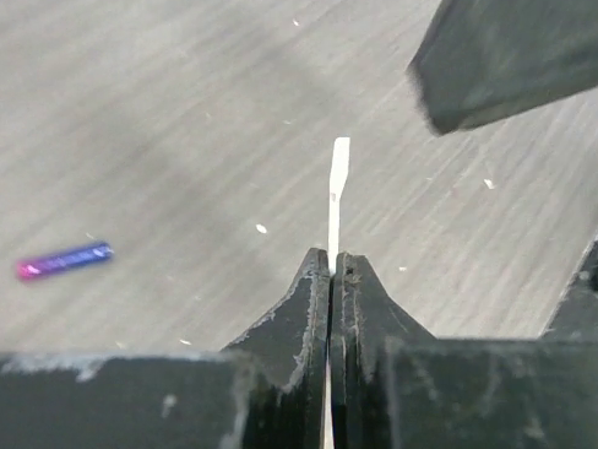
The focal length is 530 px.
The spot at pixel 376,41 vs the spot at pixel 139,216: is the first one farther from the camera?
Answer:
Yes
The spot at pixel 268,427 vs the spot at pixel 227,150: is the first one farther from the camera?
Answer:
No
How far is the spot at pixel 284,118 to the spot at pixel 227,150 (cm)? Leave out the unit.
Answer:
5.0
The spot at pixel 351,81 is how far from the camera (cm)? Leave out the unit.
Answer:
39.9
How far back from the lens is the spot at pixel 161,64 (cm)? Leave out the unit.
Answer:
35.6
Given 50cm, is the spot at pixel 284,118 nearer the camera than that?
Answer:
Yes
